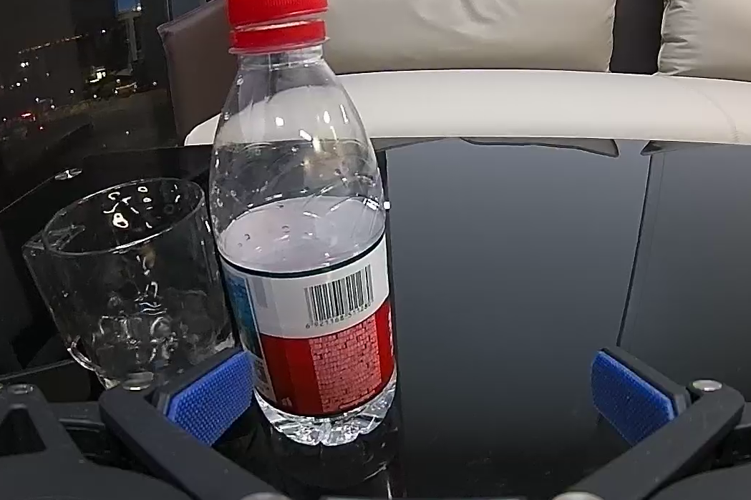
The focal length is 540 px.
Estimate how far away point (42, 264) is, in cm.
20.1
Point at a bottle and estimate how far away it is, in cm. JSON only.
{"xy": [297, 187], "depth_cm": 17.7}
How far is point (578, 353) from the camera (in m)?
0.28
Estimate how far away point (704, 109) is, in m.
1.02
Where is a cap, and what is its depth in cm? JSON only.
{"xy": [269, 13], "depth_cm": 16.2}
